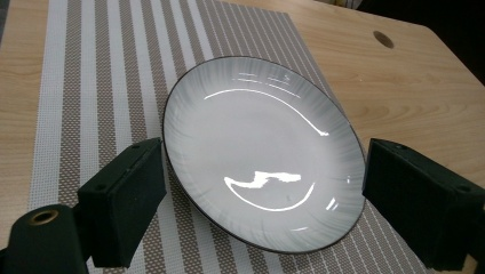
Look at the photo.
Question: Is a finger opening of 10 inches wide enough for the plate at pixel column 264, row 153? Reply YES or NO.
Answer: YES

Question: Moving the plate at pixel column 264, row 153 toward the placemat at pixel column 125, row 45: is that a move to the left or to the right in this view?
Answer: left

Question: To get the plate at pixel column 264, row 153 onto the placemat at pixel column 125, row 45, is the required image direction down or up?
Answer: up

